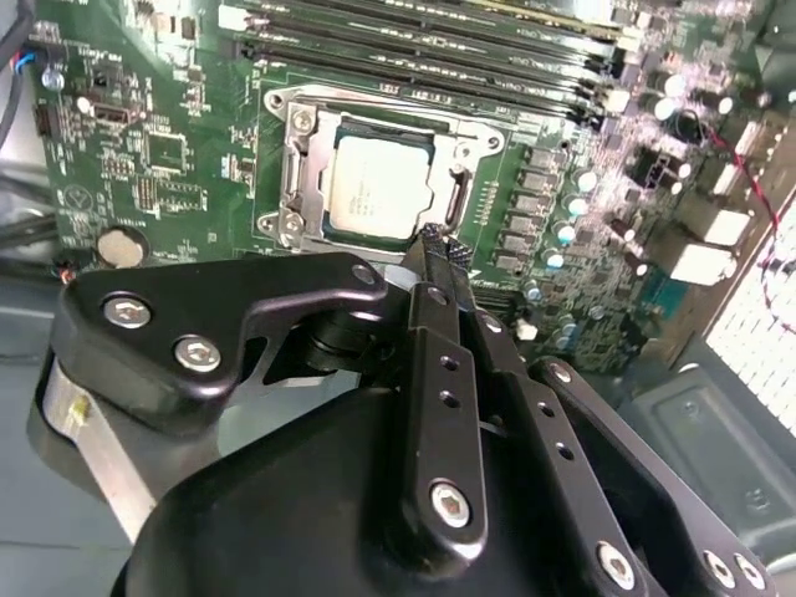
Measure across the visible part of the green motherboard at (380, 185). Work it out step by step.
Physical size ~ 30.0 cm
Endpoints: (54, 185), (731, 185)
Apparent size = 731 - 54 = 677 px
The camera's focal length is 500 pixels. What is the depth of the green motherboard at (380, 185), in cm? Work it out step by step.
Distance = focal length * physical size / apparent size = 500 * 30.0 / 677 = 22.2 cm
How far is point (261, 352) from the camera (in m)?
0.095
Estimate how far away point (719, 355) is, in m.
0.222
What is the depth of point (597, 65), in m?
0.195
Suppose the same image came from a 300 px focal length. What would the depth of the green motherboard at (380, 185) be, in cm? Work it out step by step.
Distance = focal length * physical size / apparent size = 300 * 30.0 / 677 = 13.3 cm
